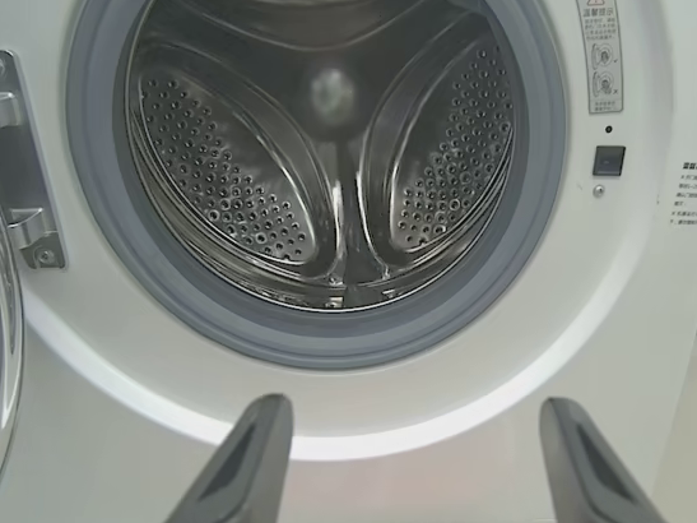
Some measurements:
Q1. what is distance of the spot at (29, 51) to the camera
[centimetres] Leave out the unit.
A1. 42.0

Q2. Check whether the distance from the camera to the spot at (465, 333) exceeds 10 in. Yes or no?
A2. yes

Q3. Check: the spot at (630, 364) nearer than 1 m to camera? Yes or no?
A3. yes

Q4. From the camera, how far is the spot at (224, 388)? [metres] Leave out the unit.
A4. 0.501

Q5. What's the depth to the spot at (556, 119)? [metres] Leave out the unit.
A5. 0.428

